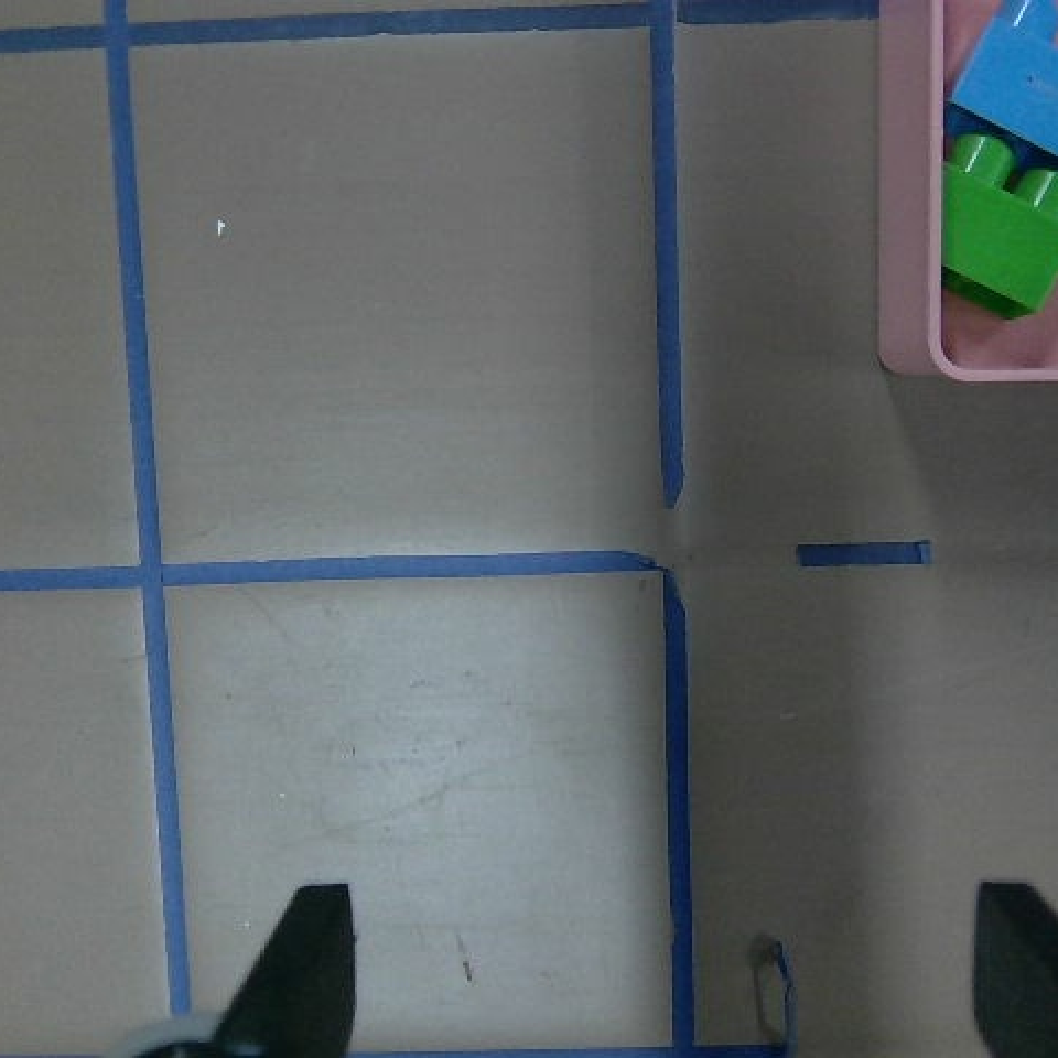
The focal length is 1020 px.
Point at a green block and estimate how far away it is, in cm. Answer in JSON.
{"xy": [1010, 241], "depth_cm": 41.7}
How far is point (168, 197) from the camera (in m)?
0.46
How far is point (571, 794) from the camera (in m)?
0.48
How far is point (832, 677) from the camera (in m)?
0.47
